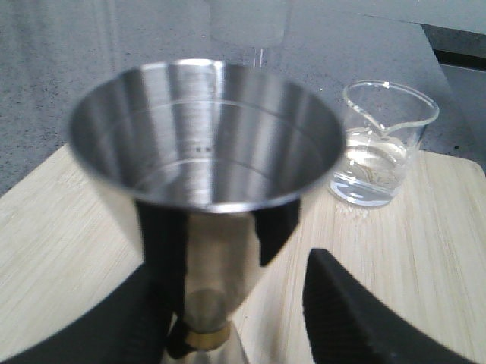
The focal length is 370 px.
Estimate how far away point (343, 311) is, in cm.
8.1
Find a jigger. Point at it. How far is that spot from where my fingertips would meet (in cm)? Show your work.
Where the fingertips would meet: at (242, 273), depth ~ 11.6 cm
Jigger: at (206, 155), depth ~ 9.3 cm
Ahead = object depth - fingertip depth = 9.3 - 11.6 = -2.3 cm
Right of the fingertips ~ -0.9 cm
Down from the fingertips ~ -3.6 cm
Straight-line distance = sqrt(ahead**2 + right**2 + down**2) = sqrt((-2.3)**2 + (-0.9)**2 + (-3.6)**2) = 4.4 cm
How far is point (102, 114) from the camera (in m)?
0.071
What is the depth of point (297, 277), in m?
0.181
